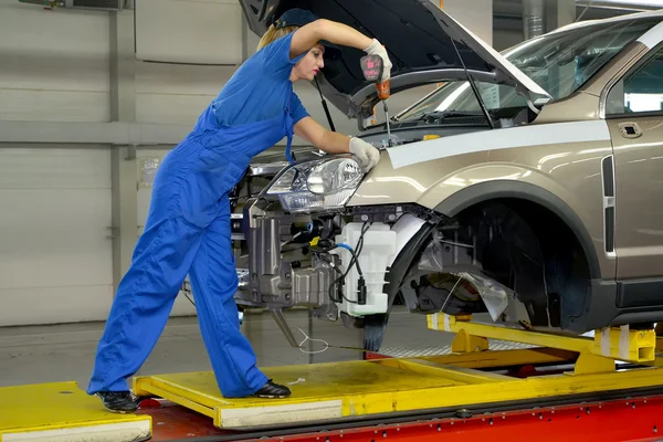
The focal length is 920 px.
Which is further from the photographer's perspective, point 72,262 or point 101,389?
point 72,262

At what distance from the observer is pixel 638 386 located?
4375 mm

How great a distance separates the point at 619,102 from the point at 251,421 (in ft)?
7.16

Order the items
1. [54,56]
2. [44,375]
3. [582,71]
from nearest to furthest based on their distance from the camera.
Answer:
[582,71] < [44,375] < [54,56]

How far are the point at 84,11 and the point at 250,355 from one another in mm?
7660

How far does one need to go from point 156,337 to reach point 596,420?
205cm

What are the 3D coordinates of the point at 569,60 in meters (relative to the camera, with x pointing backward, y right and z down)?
(-4.45, 1.16, -0.78)

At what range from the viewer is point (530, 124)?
13.3 ft

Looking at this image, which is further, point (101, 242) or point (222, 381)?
point (101, 242)

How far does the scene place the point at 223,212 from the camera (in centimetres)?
376

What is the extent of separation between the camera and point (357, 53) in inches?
178

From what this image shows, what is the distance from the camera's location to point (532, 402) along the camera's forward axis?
409 centimetres

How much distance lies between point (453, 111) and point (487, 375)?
1.32 m

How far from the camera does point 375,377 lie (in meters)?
4.45

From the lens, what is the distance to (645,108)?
14.1ft

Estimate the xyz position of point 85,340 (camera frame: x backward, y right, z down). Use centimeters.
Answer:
(-920, -247, 120)

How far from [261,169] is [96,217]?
6974mm

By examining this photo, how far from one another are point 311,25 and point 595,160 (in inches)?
55.0

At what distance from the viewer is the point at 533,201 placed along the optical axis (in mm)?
3924

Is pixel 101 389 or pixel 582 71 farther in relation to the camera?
pixel 582 71

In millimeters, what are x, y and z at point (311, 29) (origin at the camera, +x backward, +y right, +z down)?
(-3559, -79, -745)

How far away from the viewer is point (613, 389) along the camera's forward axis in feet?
14.1

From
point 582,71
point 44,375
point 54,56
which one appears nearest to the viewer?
point 582,71
